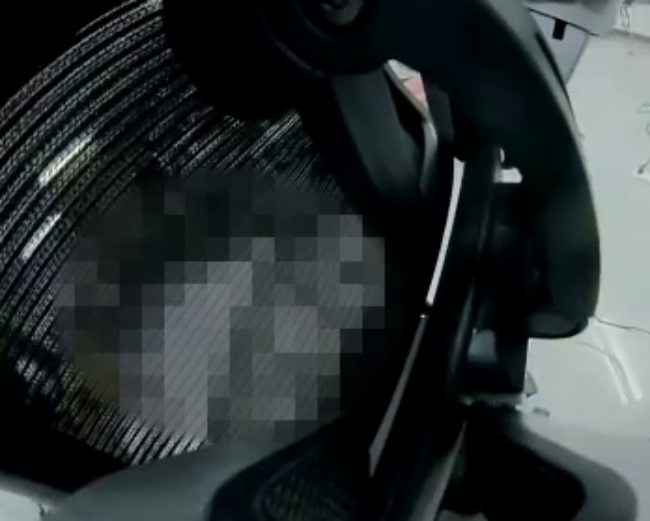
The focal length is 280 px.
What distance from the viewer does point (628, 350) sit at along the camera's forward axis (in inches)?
23.24

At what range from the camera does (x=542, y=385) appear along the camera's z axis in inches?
30.38

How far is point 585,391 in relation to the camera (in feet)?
2.113

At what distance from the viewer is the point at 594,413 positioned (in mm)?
583

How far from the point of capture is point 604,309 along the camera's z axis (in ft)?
2.396

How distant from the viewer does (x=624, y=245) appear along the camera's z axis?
770 mm

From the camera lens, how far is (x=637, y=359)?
54.8cm

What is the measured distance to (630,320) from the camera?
2.069 feet

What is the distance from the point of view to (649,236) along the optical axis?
2.279 ft
